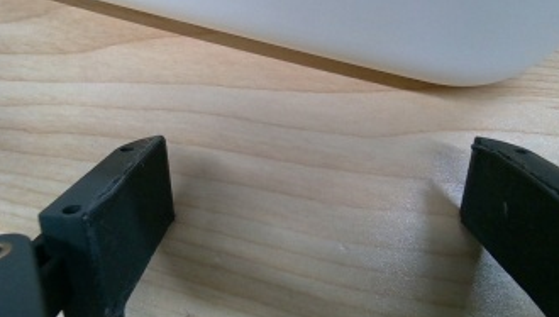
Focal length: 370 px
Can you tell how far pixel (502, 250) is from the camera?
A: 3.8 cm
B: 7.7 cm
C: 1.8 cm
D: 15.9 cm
B

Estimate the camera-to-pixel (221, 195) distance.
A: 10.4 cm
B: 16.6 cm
A

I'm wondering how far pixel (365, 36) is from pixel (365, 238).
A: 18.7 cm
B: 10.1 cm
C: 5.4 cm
C

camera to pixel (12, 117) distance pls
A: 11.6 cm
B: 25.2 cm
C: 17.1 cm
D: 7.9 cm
A

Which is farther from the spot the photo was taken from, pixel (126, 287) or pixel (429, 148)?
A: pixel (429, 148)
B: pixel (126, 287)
A

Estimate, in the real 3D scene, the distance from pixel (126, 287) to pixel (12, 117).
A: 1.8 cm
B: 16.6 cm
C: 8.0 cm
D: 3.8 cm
C

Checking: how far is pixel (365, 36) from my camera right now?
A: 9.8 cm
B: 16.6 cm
A

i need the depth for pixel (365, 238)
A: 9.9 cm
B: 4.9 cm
A

